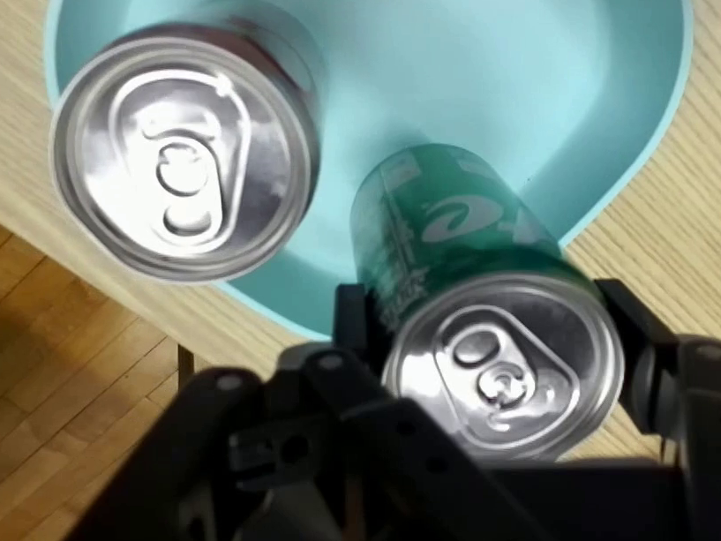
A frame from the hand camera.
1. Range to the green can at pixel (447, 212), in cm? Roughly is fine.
16 cm, roughly.
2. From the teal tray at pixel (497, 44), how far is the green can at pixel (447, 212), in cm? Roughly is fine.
They're about 10 cm apart.
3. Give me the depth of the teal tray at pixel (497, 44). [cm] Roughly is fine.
That's 23 cm.
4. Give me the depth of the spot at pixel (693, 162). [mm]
Maybe 258 mm.
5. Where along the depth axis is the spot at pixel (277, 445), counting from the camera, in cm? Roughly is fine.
Approximately 12 cm.
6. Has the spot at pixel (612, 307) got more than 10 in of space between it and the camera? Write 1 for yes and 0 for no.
0
